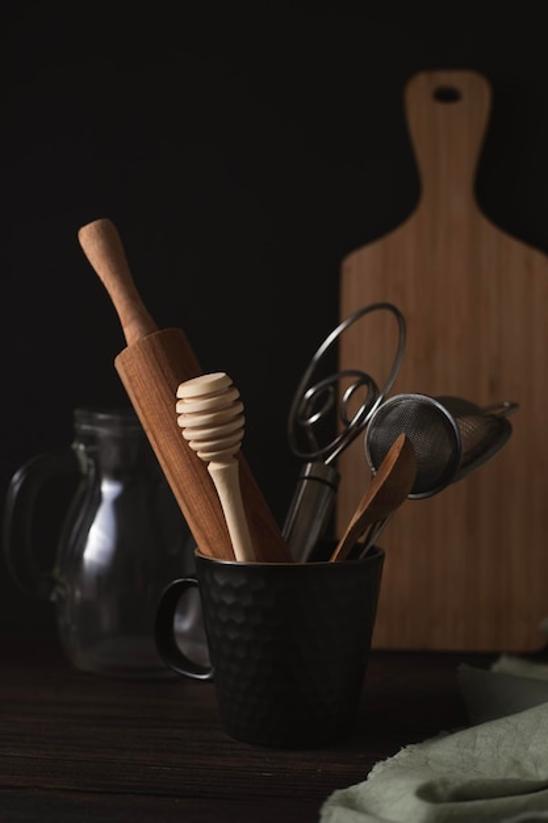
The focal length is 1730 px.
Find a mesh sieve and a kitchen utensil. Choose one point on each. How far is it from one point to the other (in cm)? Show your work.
Mesh sieve: at (439, 437), depth ≈ 90.1 cm
Kitchen utensil: at (157, 397), depth ≈ 89.9 cm
Offset across the image ≈ 14.8 cm
Depth offset = 90.1 - 89.9 = 0.2 cm
Straight-line distance = √(offset across the image² + depth offset²) = √(14.8² + 0.2²) = 14.8 cm
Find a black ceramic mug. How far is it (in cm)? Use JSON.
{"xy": [281, 643], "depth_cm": 85.2}
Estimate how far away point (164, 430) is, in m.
0.898
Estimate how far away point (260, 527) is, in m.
0.893
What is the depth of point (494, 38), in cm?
108.8
